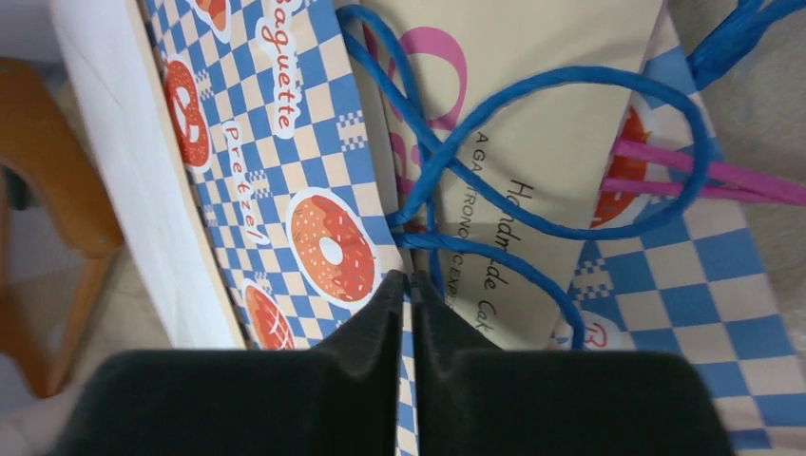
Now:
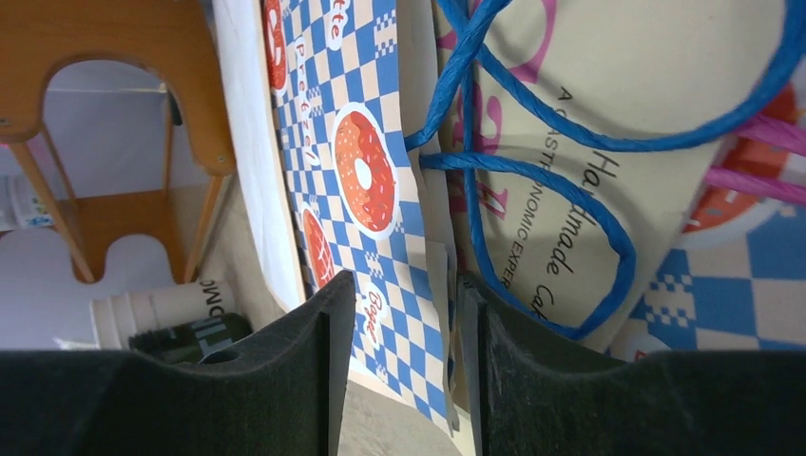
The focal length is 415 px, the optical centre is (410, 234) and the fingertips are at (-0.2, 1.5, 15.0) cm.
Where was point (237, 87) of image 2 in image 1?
[124, 160]
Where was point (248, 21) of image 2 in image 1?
[143, 94]
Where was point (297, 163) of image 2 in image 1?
[233, 241]
